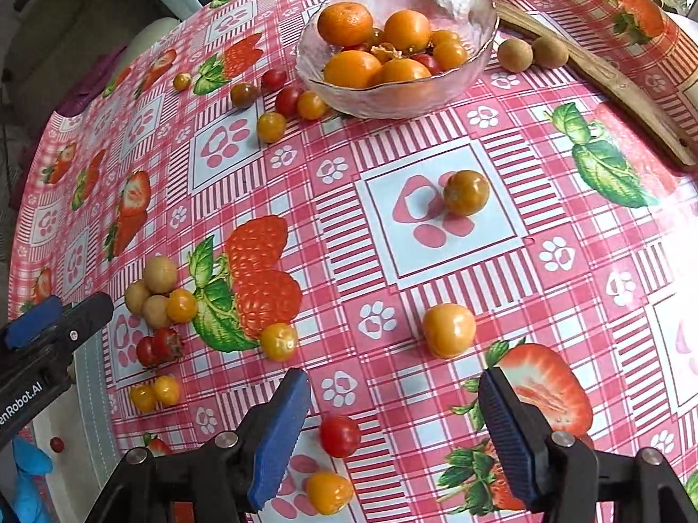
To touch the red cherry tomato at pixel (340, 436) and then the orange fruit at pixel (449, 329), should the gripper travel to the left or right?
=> right
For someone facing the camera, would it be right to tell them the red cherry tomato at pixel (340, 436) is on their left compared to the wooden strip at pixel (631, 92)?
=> no
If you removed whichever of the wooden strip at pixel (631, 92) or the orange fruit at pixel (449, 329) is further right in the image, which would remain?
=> the orange fruit
